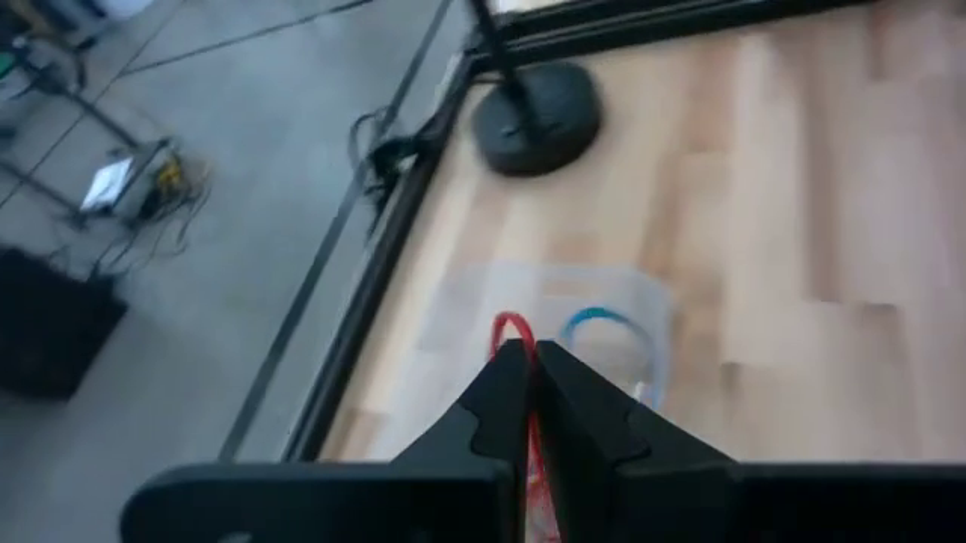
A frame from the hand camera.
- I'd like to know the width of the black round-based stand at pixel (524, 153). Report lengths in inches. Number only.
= 4.5
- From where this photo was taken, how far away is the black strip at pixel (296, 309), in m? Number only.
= 1.816
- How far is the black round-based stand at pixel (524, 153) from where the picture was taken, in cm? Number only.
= 42.6
